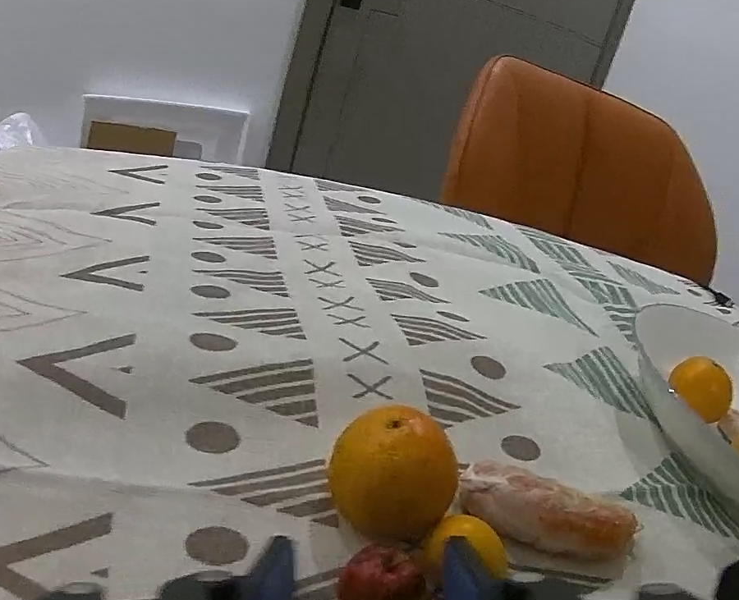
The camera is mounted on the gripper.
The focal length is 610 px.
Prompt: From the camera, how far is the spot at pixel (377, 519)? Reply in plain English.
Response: From the viewpoint of this photo, the spot at pixel (377, 519) is 0.171 m away.

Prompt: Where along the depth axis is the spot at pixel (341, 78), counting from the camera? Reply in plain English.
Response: Measured from the camera, the spot at pixel (341, 78) is 1.593 m away.

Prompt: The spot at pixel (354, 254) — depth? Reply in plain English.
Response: From where the picture was taken, the spot at pixel (354, 254) is about 0.368 m away.

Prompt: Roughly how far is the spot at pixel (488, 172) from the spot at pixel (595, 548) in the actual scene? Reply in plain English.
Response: The vector from the spot at pixel (488, 172) to the spot at pixel (595, 548) has a length of 0.577 m.

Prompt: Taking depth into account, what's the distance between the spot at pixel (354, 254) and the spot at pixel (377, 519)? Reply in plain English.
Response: As the crow flies, the spot at pixel (354, 254) to the spot at pixel (377, 519) is 0.218 m.

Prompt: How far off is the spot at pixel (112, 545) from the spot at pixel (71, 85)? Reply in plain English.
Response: The estimated distance from the spot at pixel (112, 545) to the spot at pixel (71, 85) is 1.645 m.

